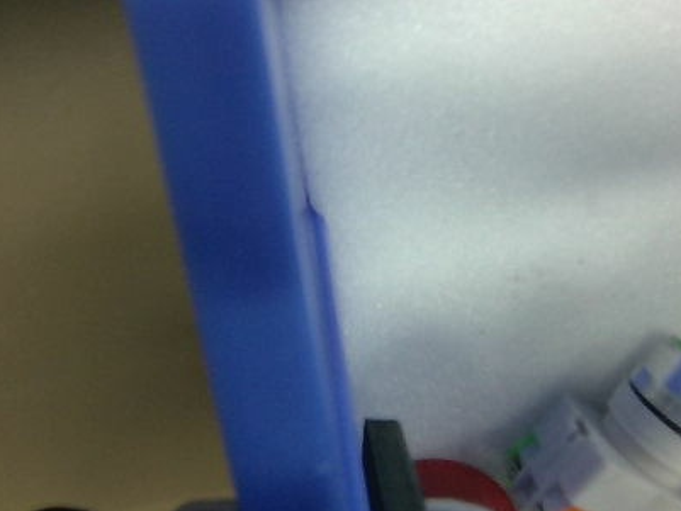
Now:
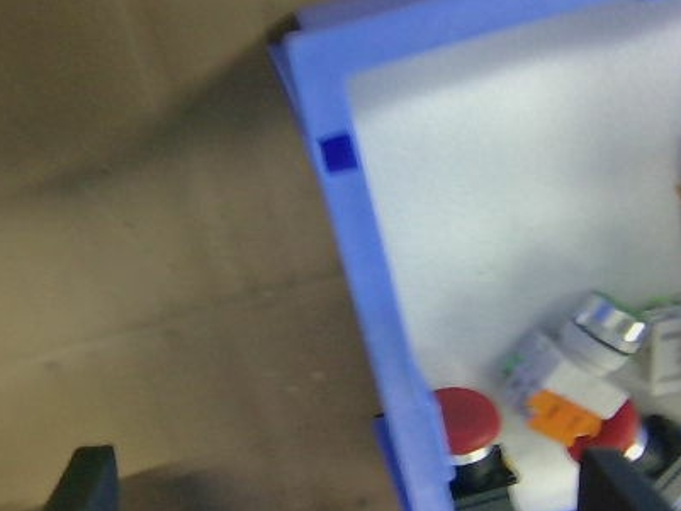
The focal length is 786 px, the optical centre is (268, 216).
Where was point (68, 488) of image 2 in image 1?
on the gripper
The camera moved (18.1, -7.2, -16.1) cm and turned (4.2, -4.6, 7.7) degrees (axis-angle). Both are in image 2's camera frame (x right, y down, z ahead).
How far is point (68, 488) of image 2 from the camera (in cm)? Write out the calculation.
Same point in image 1: it moves with the camera, so can't triangulate
Depth ≈ 12.6 cm
